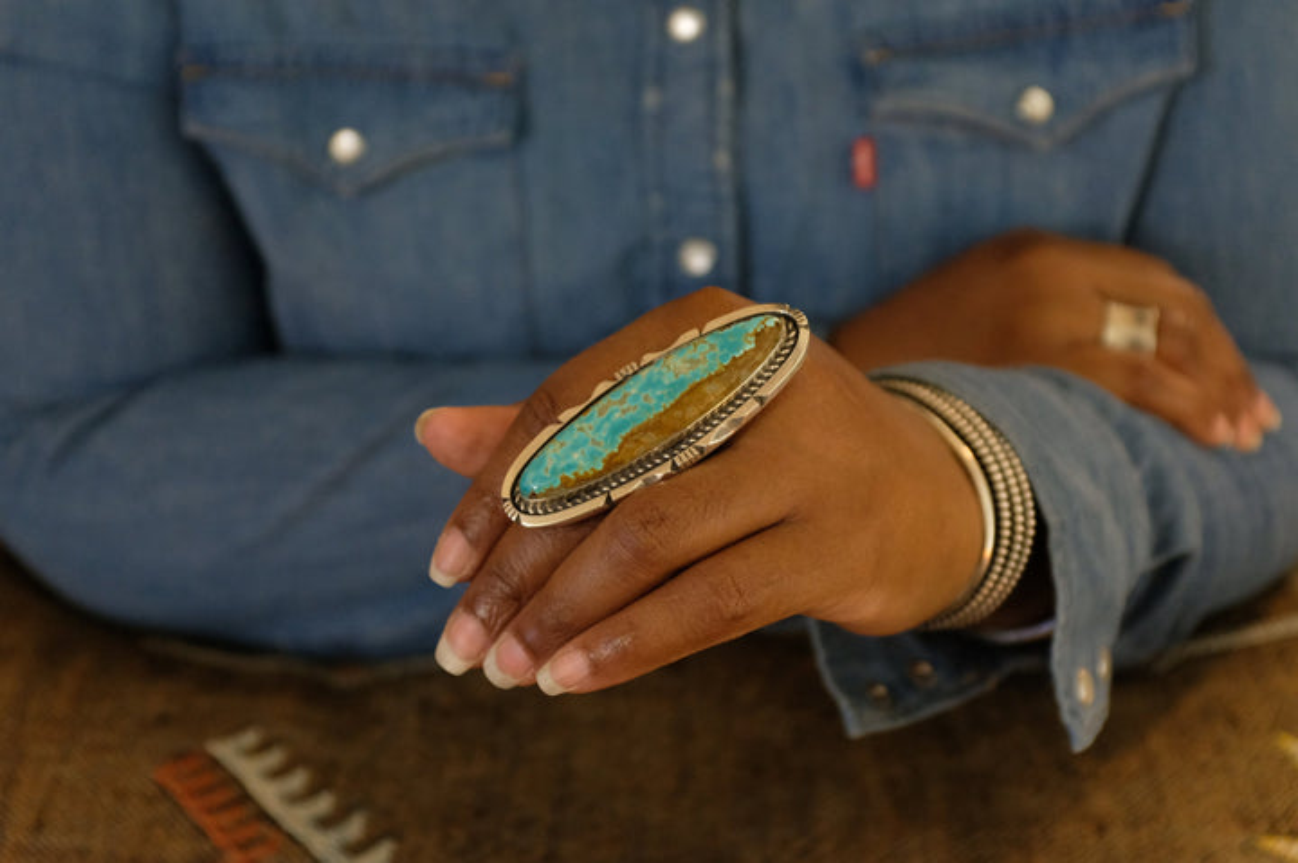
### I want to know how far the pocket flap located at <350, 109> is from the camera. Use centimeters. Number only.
55.7

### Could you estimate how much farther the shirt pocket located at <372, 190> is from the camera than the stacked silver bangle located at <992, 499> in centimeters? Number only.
18.5

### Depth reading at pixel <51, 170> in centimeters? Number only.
51.3

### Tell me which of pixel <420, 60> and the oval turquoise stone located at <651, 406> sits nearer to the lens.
oval turquoise stone located at <651, 406>

